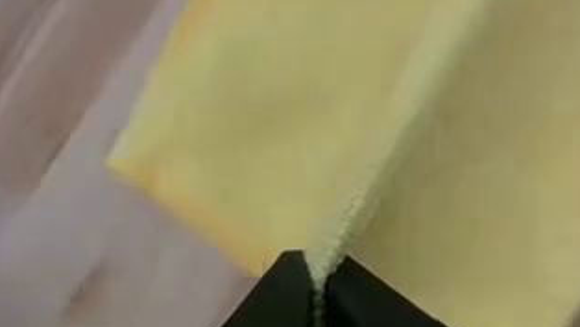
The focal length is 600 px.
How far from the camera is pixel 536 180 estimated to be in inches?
7.06

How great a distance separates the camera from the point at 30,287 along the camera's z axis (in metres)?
0.244

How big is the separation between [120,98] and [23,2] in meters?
0.068

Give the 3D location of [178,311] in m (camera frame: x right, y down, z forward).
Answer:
(-0.043, 0.056, 0.224)

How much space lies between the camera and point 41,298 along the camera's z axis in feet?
0.794

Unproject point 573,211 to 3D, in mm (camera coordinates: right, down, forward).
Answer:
(82, 14, 178)

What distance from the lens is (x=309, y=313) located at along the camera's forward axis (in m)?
0.080

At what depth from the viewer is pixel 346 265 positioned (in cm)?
9.7

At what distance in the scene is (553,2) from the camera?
0.585 ft

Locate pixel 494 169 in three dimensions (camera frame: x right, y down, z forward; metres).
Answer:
(0.060, 0.002, 0.181)

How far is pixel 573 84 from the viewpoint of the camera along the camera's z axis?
177 mm

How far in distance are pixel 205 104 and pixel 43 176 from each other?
0.083 m

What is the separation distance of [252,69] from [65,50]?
0.295 feet

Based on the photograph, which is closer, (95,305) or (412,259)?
(412,259)

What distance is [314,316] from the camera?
83mm

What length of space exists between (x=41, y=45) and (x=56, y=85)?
20mm

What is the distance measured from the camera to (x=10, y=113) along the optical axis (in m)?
0.253

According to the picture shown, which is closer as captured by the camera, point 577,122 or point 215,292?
point 577,122

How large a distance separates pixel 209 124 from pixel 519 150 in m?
0.104

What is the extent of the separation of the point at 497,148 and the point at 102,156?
0.149m

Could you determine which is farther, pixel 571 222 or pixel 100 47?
pixel 100 47
